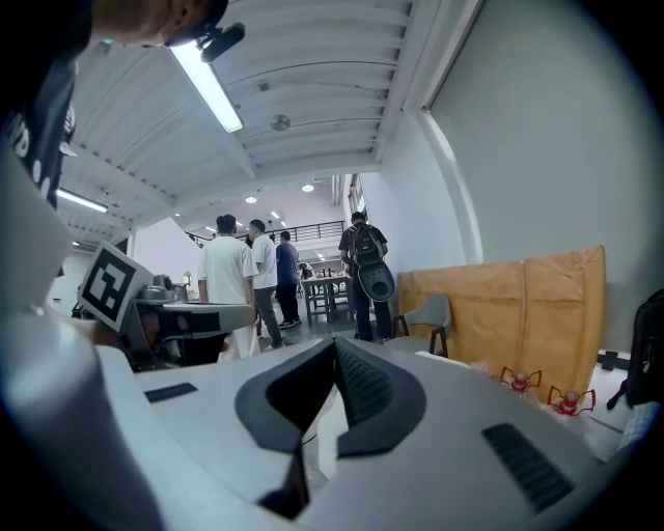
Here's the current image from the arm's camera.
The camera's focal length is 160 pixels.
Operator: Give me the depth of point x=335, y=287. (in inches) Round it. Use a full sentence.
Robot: The distance from the camera to point x=335, y=287 is 117 inches.
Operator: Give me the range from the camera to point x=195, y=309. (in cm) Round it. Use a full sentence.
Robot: Point x=195, y=309 lies at roughly 12 centimetres from the camera.
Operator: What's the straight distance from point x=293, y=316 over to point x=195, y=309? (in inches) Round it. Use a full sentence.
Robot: The Euclidean distance from point x=293, y=316 to point x=195, y=309 measures 105 inches.
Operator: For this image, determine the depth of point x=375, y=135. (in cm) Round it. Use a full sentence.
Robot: The depth of point x=375, y=135 is 182 centimetres.
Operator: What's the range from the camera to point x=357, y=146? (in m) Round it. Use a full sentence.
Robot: From where the picture was taken, point x=357, y=146 is about 2.04 metres away.
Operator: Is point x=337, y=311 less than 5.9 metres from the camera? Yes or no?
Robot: Yes.
